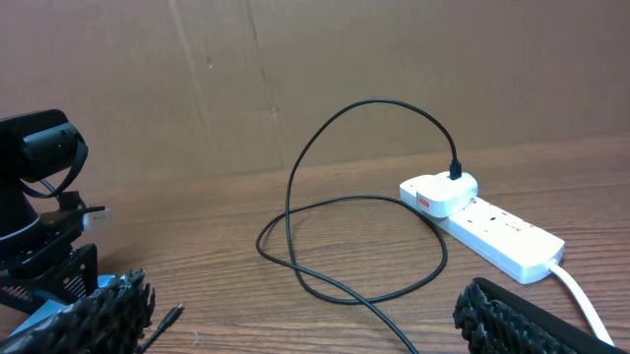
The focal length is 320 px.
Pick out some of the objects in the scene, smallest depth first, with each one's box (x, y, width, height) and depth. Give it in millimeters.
white plug adapter: [400, 172, 165, 112], 310 mm
black cable: [136, 303, 48, 51], 343 mm

